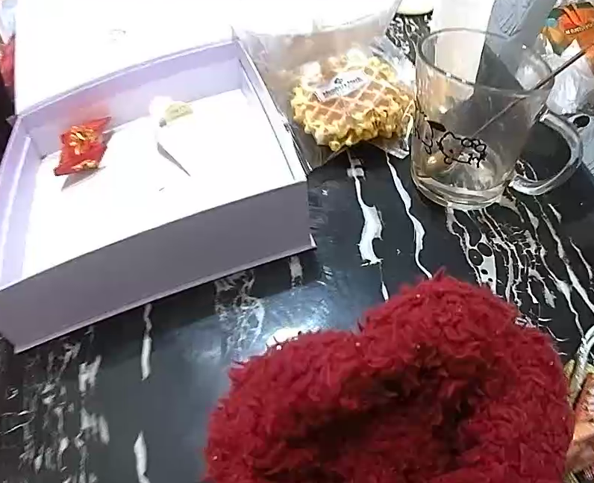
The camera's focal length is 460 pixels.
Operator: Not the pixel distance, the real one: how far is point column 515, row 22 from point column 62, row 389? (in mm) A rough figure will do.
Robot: 685mm
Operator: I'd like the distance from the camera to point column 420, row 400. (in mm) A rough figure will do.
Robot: 82mm
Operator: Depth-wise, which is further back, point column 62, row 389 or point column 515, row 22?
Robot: point column 515, row 22
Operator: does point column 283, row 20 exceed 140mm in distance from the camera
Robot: yes
